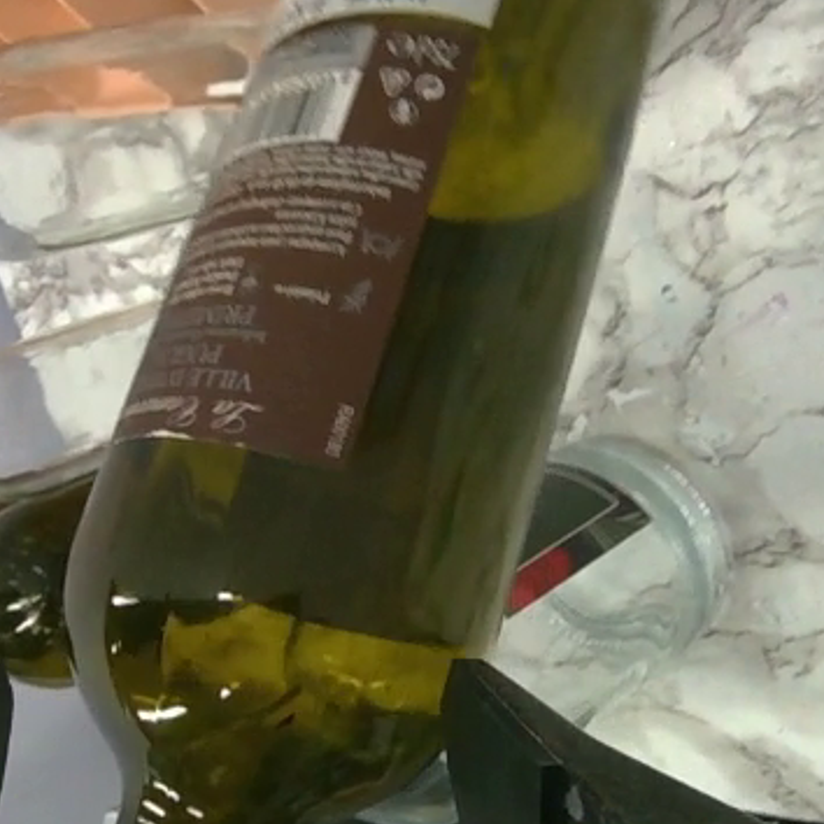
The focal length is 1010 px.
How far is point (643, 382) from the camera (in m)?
0.365
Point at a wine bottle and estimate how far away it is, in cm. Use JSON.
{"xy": [368, 338], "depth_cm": 14.2}
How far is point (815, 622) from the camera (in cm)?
34.9
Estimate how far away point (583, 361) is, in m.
0.382
